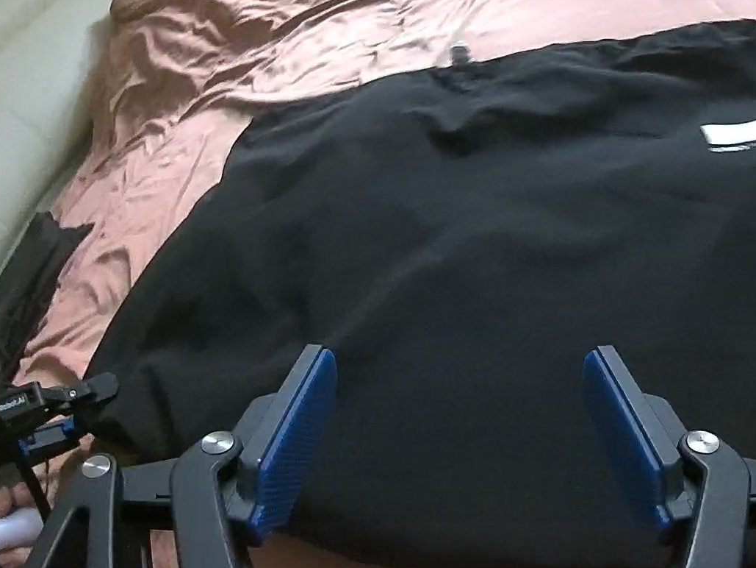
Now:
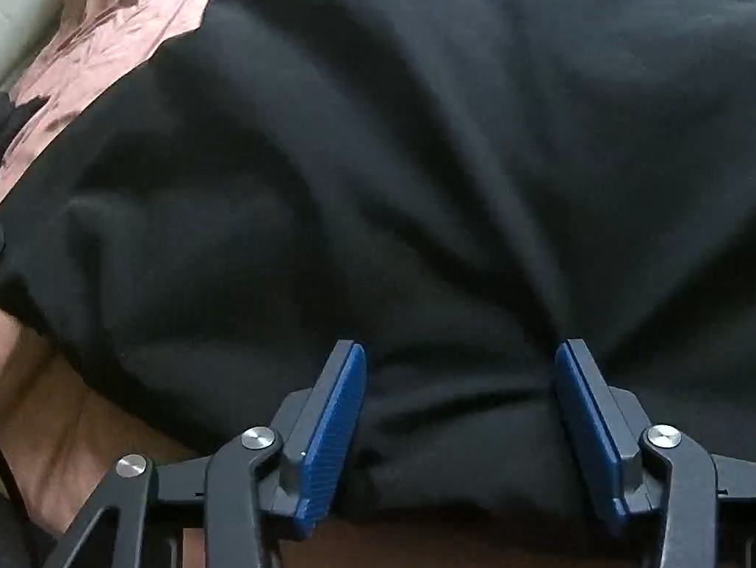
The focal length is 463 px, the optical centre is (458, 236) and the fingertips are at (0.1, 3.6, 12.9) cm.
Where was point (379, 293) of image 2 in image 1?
[384, 405]
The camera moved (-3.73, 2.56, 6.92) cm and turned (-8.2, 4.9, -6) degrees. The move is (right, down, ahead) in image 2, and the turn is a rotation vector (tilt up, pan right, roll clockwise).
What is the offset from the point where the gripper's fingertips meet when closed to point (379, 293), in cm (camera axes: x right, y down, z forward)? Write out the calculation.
In image 1: (384, 405)
Lens distortion: too large to triangulate
Depth ≈ 13.2 cm
Right of the camera = (x - centre x) · depth / focal length = (379 - 458) · 13.2 / 463 = -2.3 cm
Down from the camera = (y - centre y) · depth / focal length = (293 - 236) · 13.2 / 463 = 1.6 cm
Offset = (right, down, depth) - fingertips = (-2.3, 1.6, 13.2) - (0.1, 3.6, 12.9) = (-2.4, -2.0, 0.3) cm
Would the fingertips close on that exact spot? no
